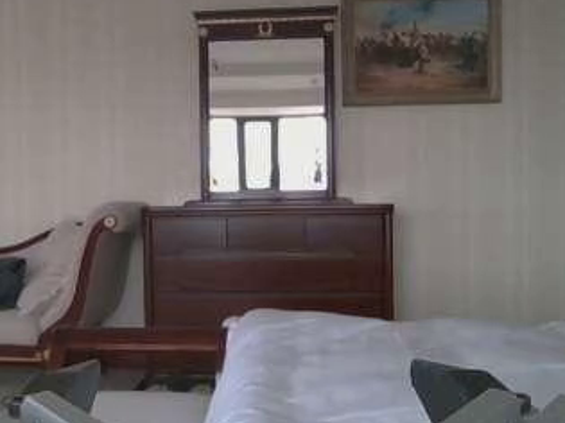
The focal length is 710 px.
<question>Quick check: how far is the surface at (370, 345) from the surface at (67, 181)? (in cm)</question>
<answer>Close to 270.5 cm.</answer>
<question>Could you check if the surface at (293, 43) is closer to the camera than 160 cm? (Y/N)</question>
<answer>N</answer>
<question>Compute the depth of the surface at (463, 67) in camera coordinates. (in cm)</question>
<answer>Estimated at 370.5 cm.</answer>
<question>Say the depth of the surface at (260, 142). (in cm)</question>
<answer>About 368.2 cm.</answer>
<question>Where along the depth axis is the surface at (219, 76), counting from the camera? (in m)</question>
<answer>That's 3.664 m.</answer>
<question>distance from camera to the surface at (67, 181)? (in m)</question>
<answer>Depth: 3.718 m.</answer>
